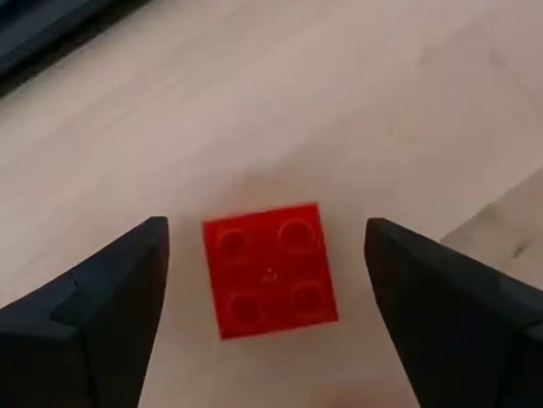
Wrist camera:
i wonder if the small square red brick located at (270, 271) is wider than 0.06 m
no

